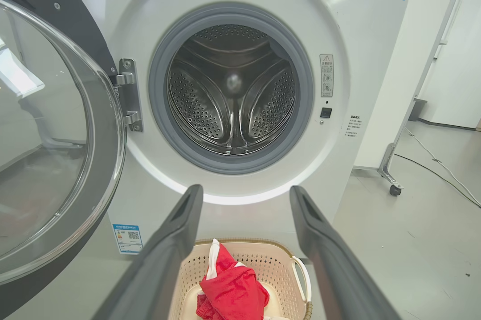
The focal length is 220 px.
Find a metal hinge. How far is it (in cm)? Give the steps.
Pixel: (126, 88)
Edges: (122, 58), (131, 130)
Apparent span = sqrt((131 - 122)^2 + (130 - 58)^2) = 73 px
Physical span ≈ 13.3 cm
Depth = focal length * physical span / apparent span = 220 * 13.3 / 73 = 40.1 cm
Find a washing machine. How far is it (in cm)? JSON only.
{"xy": [217, 91], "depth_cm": 72.0}
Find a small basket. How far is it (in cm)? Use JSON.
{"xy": [264, 256], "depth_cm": 53.0}
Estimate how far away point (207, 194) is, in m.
0.518
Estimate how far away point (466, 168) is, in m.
1.496
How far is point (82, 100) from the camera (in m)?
0.271
